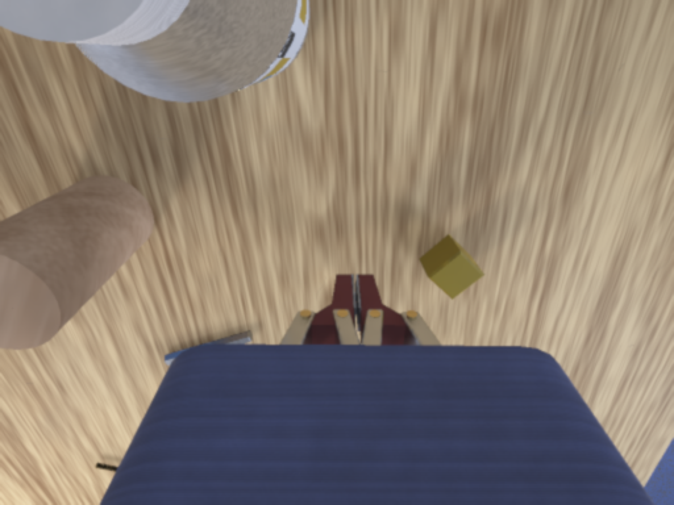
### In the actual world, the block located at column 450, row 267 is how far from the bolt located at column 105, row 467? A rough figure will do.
12 inches

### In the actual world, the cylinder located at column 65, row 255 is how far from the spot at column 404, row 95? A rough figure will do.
6 inches

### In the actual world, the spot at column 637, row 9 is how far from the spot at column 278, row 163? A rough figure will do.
7 inches

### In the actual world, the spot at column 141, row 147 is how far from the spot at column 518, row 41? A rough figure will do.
7 inches

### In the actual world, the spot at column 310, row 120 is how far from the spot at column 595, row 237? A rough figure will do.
7 inches

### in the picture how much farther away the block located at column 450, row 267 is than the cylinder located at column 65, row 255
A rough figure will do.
2 inches

